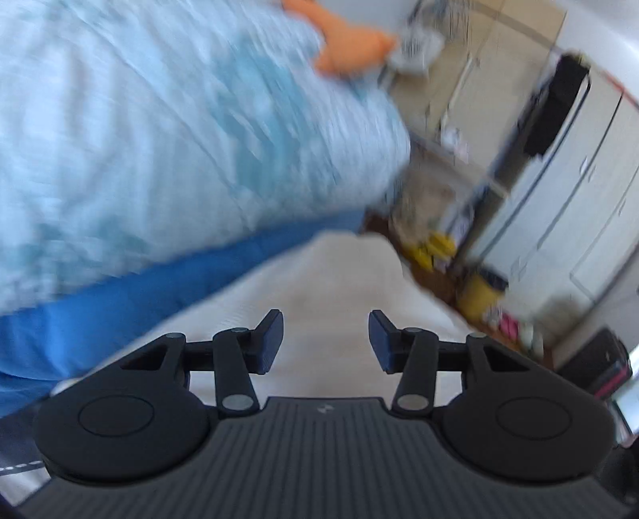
The vector from the yellow bin located at [479, 292] to the point at [540, 85] has a length of 1.3 meters.
The yellow bin located at [479, 292] sits 1.4 meters from the camera.
Of the point at [445, 259] and the point at [140, 85], the camera is closer to the point at [140, 85].
From the lens, the point at [247, 193] is about 0.2 meters away.
The range from the camera to the point at [500, 74] is 1.3 meters.
